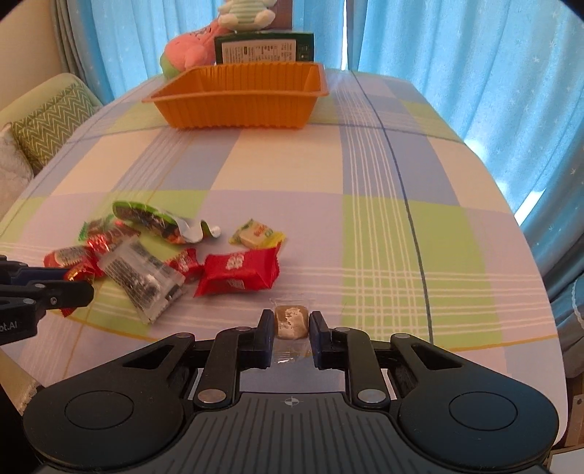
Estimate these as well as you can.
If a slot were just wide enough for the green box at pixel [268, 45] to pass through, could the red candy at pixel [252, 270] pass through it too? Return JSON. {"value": "yes"}
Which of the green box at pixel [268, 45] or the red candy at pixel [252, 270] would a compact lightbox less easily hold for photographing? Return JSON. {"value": "the green box"}
